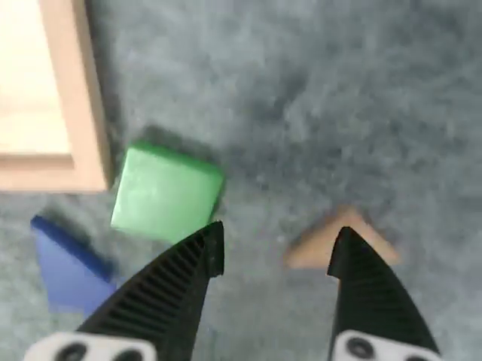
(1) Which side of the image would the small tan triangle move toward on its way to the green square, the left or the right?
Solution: Left.
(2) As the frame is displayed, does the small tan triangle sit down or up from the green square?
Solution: Down.
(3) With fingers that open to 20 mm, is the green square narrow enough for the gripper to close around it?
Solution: No.
